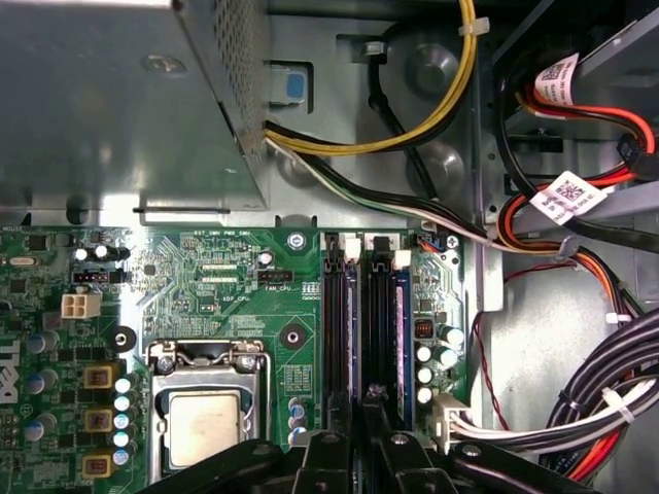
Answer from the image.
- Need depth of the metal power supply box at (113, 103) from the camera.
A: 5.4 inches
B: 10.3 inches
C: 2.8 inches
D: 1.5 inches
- C
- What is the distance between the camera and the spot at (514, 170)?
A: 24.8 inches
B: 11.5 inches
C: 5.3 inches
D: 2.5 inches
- C
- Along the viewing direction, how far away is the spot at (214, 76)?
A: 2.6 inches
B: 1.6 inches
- A
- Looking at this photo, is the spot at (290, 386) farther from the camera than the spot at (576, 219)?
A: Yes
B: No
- A
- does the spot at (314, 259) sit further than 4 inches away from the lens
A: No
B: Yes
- B
